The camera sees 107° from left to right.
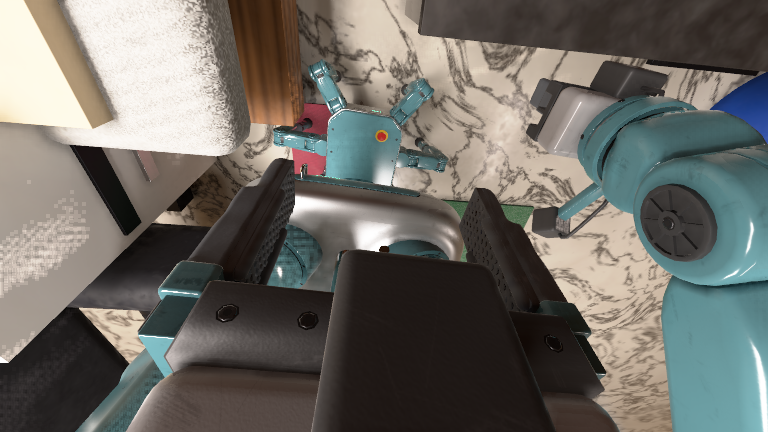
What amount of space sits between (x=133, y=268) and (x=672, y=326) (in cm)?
120.7

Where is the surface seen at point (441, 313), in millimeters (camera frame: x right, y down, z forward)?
(9, 16, 47)

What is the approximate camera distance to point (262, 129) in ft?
4.38

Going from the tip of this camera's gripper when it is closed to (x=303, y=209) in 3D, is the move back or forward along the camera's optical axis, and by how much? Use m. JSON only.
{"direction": "forward", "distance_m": 0.375}

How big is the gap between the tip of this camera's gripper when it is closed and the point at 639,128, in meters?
0.16

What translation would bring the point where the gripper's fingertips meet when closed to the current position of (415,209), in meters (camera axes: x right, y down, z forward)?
(0.061, -0.001, 0.390)

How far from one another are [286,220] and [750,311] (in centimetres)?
22.2

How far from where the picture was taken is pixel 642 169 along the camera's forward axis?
0.17 m

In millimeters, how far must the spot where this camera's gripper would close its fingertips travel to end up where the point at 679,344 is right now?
192

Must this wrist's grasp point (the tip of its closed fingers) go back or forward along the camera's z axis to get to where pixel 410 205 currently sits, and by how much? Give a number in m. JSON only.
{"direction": "forward", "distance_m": 0.391}

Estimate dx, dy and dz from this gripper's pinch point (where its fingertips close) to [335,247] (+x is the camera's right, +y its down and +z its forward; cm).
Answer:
(-9.9, 7.6, 42.8)

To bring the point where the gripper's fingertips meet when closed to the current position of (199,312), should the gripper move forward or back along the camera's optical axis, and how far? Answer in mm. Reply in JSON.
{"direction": "back", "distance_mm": 95}

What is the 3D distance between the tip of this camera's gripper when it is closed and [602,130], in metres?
0.17

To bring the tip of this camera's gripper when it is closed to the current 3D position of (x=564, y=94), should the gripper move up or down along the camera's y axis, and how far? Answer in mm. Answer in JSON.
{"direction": "up", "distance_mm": 85}

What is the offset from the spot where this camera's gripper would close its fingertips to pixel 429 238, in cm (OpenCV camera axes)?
(9.1, 5.6, 41.2)

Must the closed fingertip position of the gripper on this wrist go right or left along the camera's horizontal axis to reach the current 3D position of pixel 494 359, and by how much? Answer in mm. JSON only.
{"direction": "right", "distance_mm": 17}

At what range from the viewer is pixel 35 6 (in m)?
0.49

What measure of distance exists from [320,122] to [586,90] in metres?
1.21

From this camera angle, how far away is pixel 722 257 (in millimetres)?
131

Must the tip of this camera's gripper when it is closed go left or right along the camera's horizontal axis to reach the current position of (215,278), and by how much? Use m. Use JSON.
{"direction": "left", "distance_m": 0.047}
